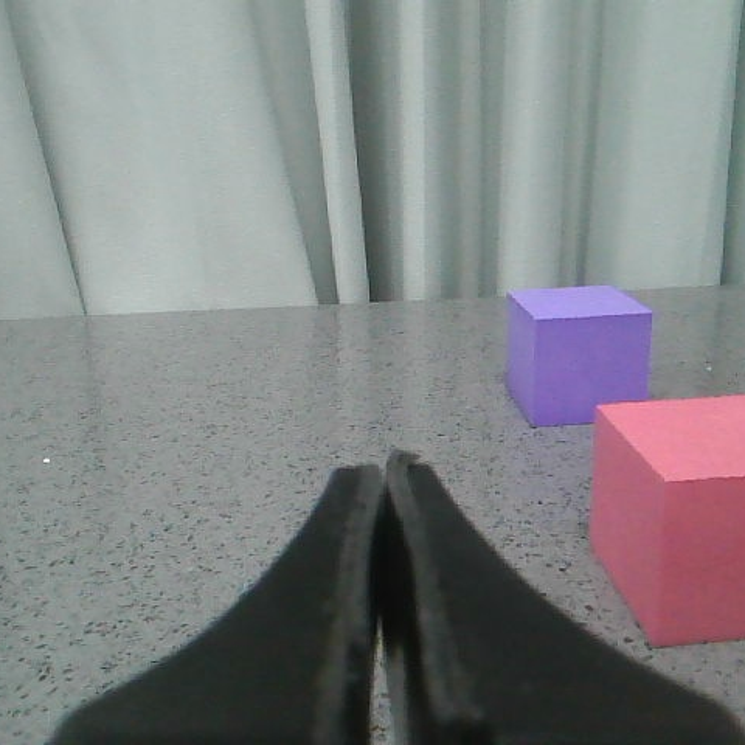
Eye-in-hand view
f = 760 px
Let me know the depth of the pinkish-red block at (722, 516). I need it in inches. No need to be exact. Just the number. 9
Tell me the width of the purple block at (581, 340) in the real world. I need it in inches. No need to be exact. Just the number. 3
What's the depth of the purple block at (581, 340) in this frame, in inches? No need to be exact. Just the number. 15
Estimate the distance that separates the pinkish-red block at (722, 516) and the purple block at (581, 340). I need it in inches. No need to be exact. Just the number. 7
